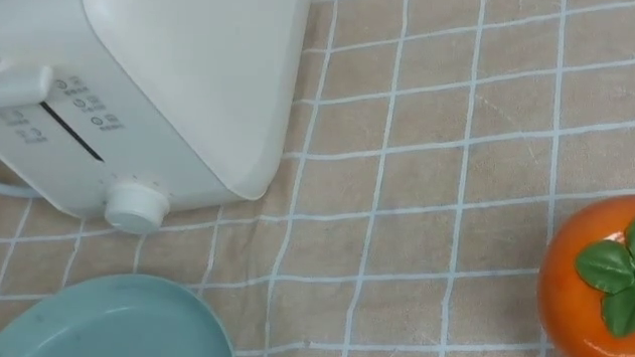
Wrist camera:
Looking at point <75, 44> and point <409, 182>, the camera sits closer to point <75, 44>.
Seen from the camera, of point <592, 50> and point <607, 278> the further one is point <592, 50>.
Measured from the camera, point <463, 102> is 19.9 in away.
